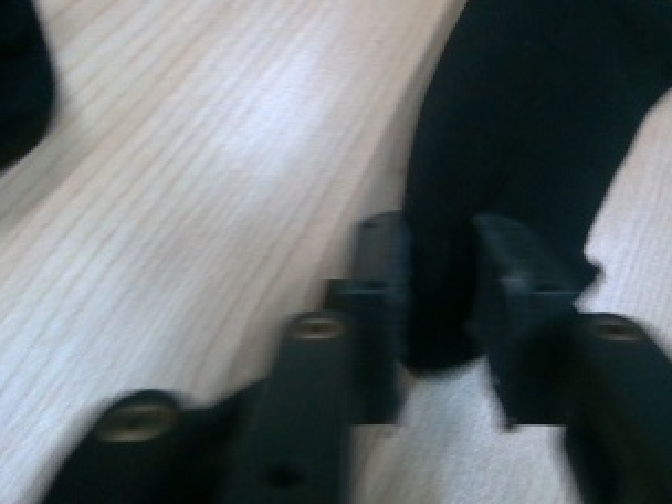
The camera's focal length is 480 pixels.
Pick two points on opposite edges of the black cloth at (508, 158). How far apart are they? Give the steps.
True size ≈ 6.4 cm
Edges: (420, 113), (599, 205)
Apparent size = √((599 − 420)² + (205 − 113)²) = 201 px
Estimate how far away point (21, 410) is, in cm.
11.2
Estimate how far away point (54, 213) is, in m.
0.130
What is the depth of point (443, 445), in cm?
12.3
